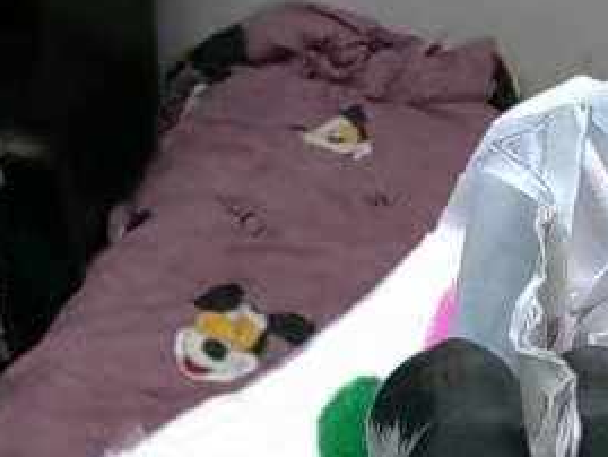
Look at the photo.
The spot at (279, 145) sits 43.9 inches from the camera.
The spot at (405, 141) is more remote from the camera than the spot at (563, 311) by 41.0 inches.
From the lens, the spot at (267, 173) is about 41.6 inches away.
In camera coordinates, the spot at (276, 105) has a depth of 47.9 inches.
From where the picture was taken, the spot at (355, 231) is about 37.7 inches away.
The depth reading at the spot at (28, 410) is 28.1 inches.
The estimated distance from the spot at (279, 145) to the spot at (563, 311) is 40.0 inches.
